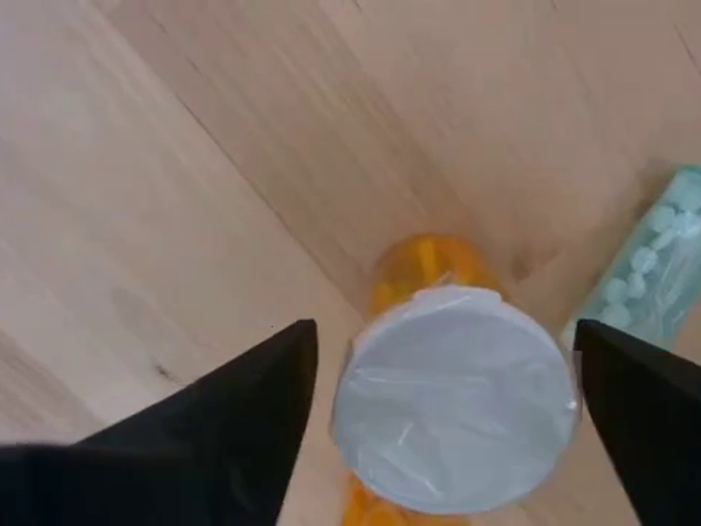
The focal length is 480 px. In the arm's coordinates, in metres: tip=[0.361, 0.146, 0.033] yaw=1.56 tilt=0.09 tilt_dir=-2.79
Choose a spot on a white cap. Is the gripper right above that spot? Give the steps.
White cap: pixel (453, 414)
Spot straight below the gripper: (459, 343)
Error right in the image ~ -0.002 m
Error up in the image ~ -0.003 m
Image right, in the arm's axes = (cos(yaw), sin(yaw)) = (cos(1.56), sin(1.56)) = (0.011, 1.000)
Image up, in the arm's axes = (-sin(yaw), cos(yaw)) = (-1.000, 0.011)
Move = error right * image right + error up * image up = -0.002 * (0.011, 1.000) + (-0.003) * (-1.000, 0.011) = (0.003, -0.002) m
New position = tip + move = (0.361, 0.146) + (0.003, -0.002) = (0.364, 0.144) m
Distance to move = sqrt(0.003**2 + (-0.002)**2) = 0.004 m
Lined up (within 0.02 m)? 0.004 < 0.02, so yes
